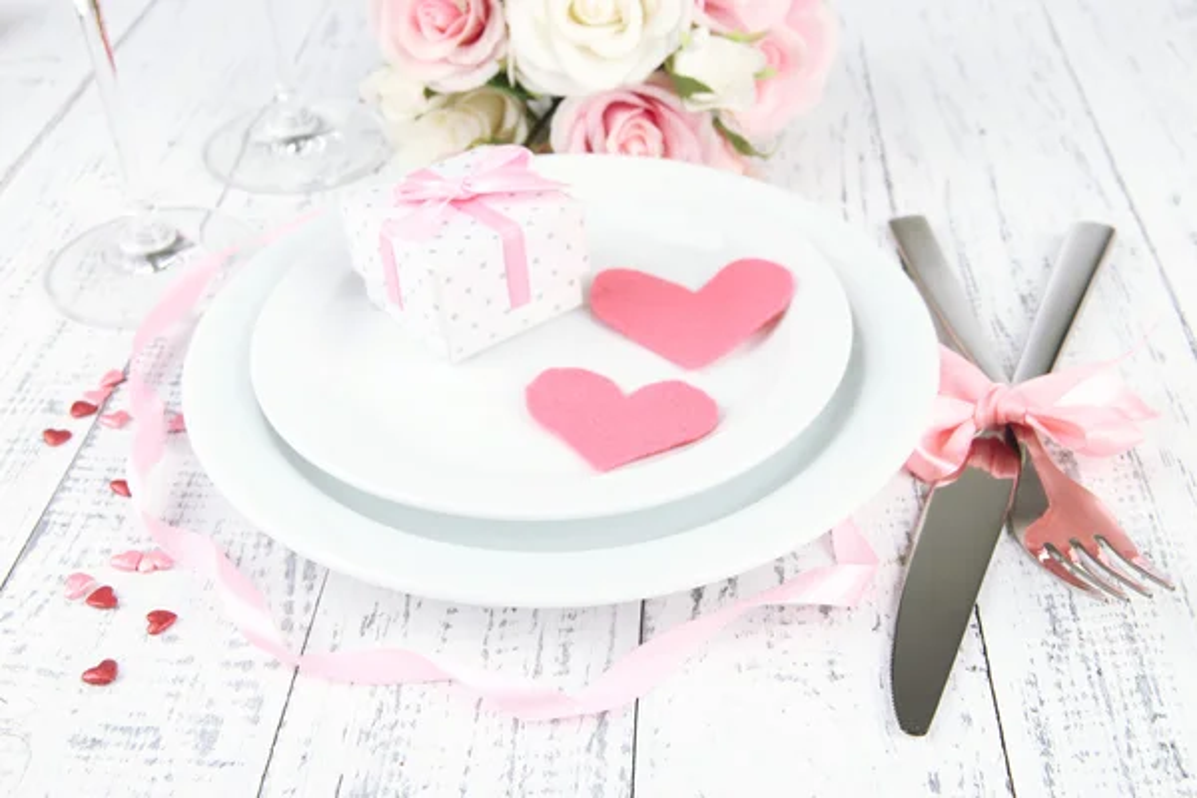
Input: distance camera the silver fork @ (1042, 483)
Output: 70.2 cm
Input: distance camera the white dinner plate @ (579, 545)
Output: 65.6 cm
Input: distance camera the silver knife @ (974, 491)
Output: 70.5 cm
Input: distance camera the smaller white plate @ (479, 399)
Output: 73.4 cm
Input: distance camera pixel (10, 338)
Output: 83.4 cm
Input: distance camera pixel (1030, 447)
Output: 71.5 cm
